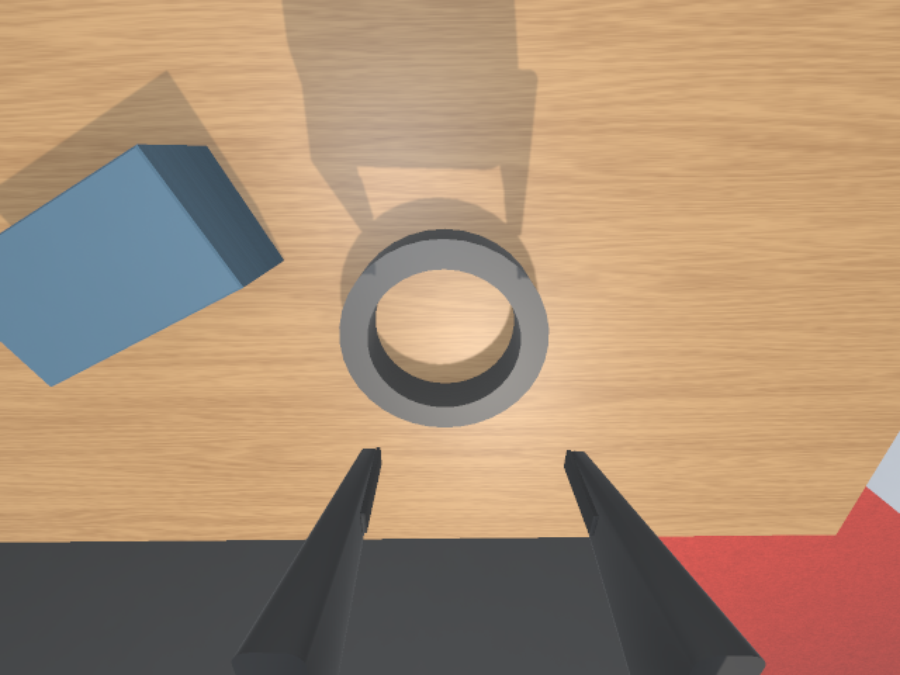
Operator: Find the depth of the roll of tape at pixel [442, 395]. Measure in inches.
Robot: 8.6 in, roughly.
Operator: Find the depth of the spot at pixel [460, 325]. Measure in inches.
Robot: 8.4 in, roughly.
Operator: Find the depth of the box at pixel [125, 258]. Measure in inches.
Robot: 6.0 in, roughly.
Operator: Find the depth of the spot at pixel [492, 364]. Measure in inches.
Robot: 8.8 in, roughly.
